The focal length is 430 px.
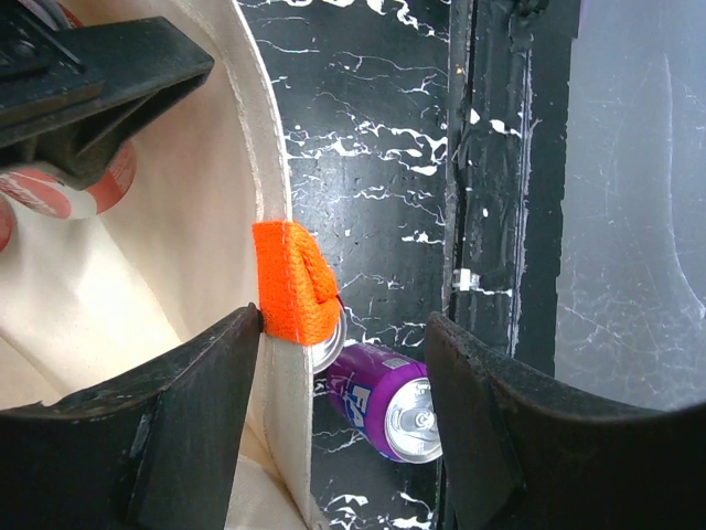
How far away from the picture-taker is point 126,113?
0.128 m

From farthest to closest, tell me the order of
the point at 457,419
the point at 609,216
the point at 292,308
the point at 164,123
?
the point at 609,216, the point at 164,123, the point at 292,308, the point at 457,419

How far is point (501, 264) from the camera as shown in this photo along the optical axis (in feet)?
1.412

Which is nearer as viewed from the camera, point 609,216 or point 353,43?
point 353,43

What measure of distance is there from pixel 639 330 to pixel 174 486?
55.1 cm

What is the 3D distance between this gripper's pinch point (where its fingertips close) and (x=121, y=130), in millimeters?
102

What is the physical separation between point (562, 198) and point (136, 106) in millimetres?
440

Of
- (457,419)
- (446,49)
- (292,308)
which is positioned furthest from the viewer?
(446,49)

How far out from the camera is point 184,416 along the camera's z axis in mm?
83

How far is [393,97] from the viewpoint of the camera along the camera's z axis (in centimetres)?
39.6

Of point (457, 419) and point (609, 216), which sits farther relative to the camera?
point (609, 216)

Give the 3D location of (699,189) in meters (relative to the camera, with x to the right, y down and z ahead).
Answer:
(0.436, -0.097, 0.524)

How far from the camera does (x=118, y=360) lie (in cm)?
32.0

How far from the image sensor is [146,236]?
0.963 ft

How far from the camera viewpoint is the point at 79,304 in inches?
12.33

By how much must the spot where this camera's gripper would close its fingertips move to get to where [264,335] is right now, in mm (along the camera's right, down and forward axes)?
(-26, 4, 1)

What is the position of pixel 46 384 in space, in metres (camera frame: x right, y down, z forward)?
(-0.210, 0.082, 0.301)

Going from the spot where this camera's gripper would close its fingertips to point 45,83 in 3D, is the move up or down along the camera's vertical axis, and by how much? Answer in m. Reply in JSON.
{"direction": "up", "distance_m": 0.054}

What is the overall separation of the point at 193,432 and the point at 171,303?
24.4cm

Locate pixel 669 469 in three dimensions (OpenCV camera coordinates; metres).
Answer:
(0.032, 0.020, 0.042)

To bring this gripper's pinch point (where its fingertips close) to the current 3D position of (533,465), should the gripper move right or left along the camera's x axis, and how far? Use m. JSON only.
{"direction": "right", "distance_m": 0.030}

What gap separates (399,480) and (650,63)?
0.542 metres

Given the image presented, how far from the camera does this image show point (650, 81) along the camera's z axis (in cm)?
50.0

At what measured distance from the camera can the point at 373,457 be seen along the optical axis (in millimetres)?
383

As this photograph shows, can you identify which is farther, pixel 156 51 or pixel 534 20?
pixel 534 20

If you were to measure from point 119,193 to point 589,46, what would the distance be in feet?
1.651

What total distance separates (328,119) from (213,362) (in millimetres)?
313
